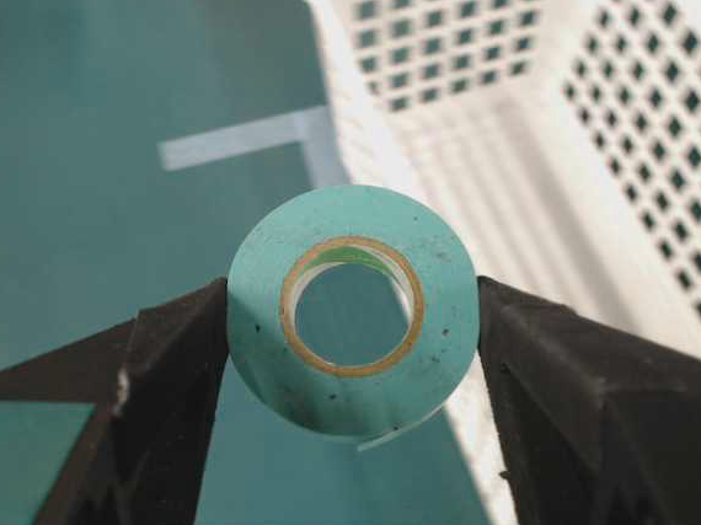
Compute the depth of point (x=599, y=7) in camera coordinates. Tell me briefly. Answer: About 13.7 inches from the camera.
Report the depth value at point (x=515, y=224). Tell me briefly. Answer: Roughly 14.9 inches from the viewpoint.
what depth is point (x=603, y=103) at
Tell me briefly. Answer: Around 14.3 inches.
Measured from the camera, is point (x=284, y=82) farther than point (x=570, y=414)? Write 1 for yes and 0 for no. Answer: 1
From the camera's point of view, how much farther is point (x=439, y=133) than point (x=256, y=417)? Tell me briefly. Answer: Point (x=439, y=133) is farther by 2.5 inches.
how far between point (x=599, y=7) and point (x=256, y=417)
Tell me briefly. Answer: About 9.1 inches.
